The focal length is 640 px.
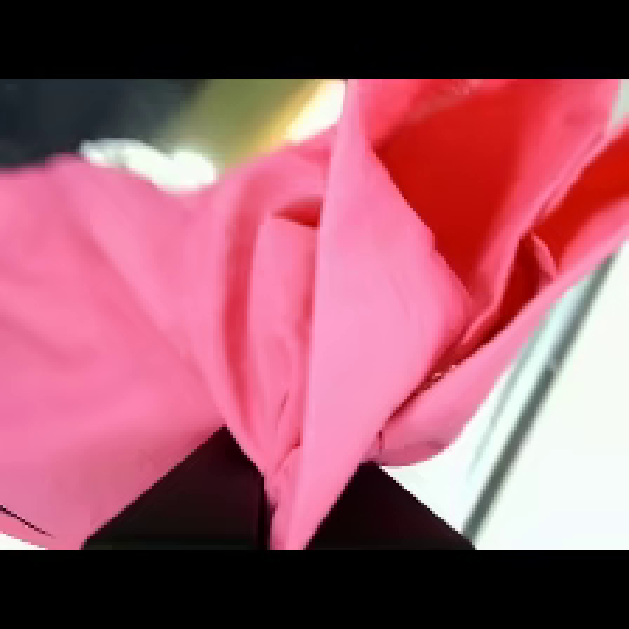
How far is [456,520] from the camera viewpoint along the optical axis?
49.1 cm

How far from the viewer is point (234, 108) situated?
22.28 inches

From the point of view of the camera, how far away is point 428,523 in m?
0.148

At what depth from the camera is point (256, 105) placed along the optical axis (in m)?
0.563

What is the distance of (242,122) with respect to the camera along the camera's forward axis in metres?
0.562

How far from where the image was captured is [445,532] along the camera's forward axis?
144 millimetres
